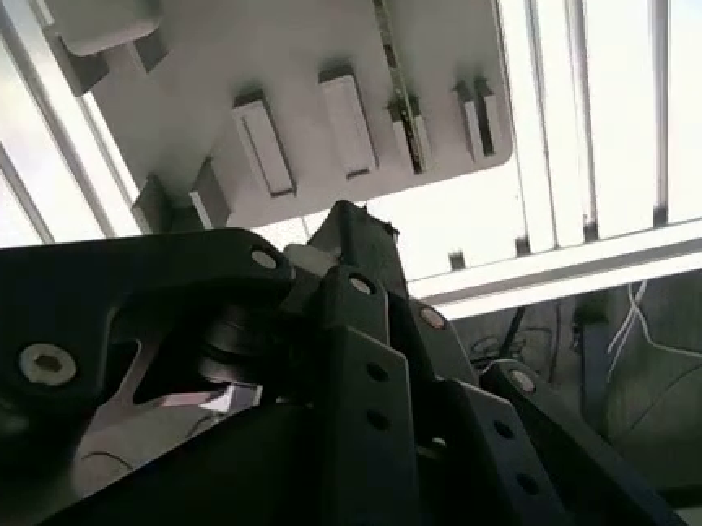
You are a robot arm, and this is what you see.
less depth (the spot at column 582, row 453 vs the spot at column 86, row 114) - the spot at column 582, row 453
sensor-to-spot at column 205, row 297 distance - 10.4cm
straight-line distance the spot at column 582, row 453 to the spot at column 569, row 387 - 154.2cm
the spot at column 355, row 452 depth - 7.8cm
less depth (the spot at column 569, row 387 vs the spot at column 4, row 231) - the spot at column 4, row 231
